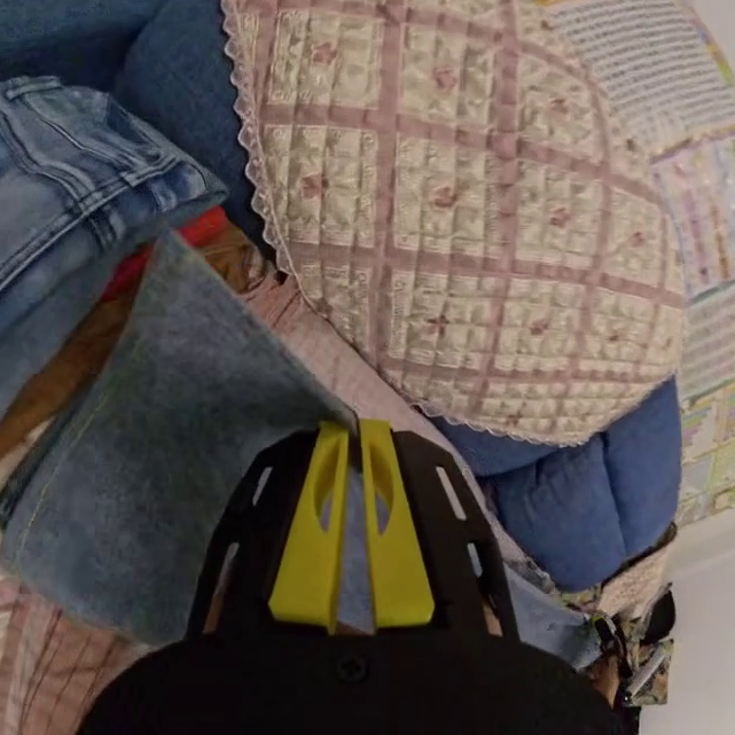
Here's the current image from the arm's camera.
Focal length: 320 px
Operator: how far away is the quilted cushion at (467, 193) from the camera in this shot
Report lengths in metres. Reply in plain English.
Robot: The photo places the quilted cushion at (467, 193) at a depth of 1.51 meters.
Operator: In the actual world, the surface at (393, 139) is how far from the quilted cushion at (467, 193)? Report lengths in metres. Reply in plain English.
Robot: The segment joining the surface at (393, 139) and the quilted cushion at (467, 193) has a length of 0.45 meters.
Operator: Please verify whether the lens is less than 2.6 meters from the surface at (587, 280). True or false?
Robot: true
Operator: What depth would a depth sensor at the camera report for the surface at (627, 252)? Report lengths in metres. Reply in plain English.
Robot: The range from the camera to the surface at (627, 252) is 1.61 meters.
Operator: Estimate depth: the surface at (470, 177). Report lengths in metres. Reply in plain English.
Robot: The camera is separated from the surface at (470, 177) by 1.47 meters.
Operator: How far does the camera sit from the surface at (400, 196)? Report lengths in metres. Reply in plain English.
Robot: From the lens, the surface at (400, 196) is about 1.50 meters away.
